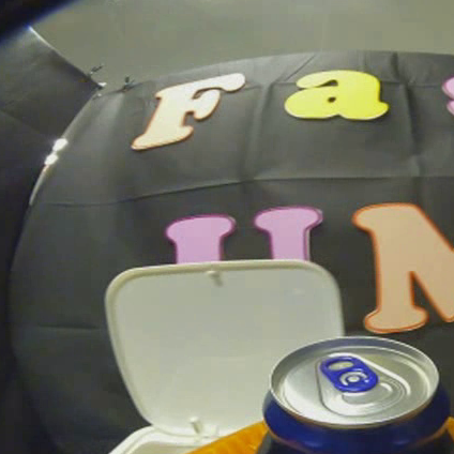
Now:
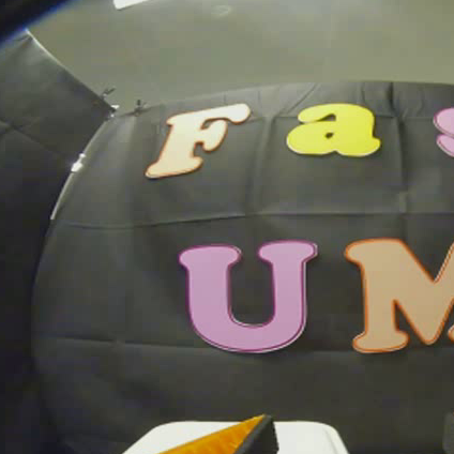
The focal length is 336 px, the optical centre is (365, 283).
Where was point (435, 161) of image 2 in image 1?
[447, 126]
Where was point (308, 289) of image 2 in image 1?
[313, 260]
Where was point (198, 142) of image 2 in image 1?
[189, 112]
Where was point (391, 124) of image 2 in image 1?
[398, 90]
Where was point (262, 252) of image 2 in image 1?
[260, 220]
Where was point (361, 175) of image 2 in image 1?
[368, 138]
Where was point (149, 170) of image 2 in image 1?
[135, 142]
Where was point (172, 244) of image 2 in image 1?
[160, 217]
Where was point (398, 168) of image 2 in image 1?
[408, 132]
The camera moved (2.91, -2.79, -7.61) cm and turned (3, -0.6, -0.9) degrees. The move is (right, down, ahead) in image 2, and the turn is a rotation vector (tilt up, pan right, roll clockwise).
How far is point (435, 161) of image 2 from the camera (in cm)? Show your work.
Same point in image 1: (447, 126)
Lens distortion: too large to triangulate
Depth by eye ≈ 71.8 cm
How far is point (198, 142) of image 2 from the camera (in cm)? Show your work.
Same point in image 1: (189, 112)
Lens distortion: too large to triangulate
Depth by eye ≈ 73.2 cm
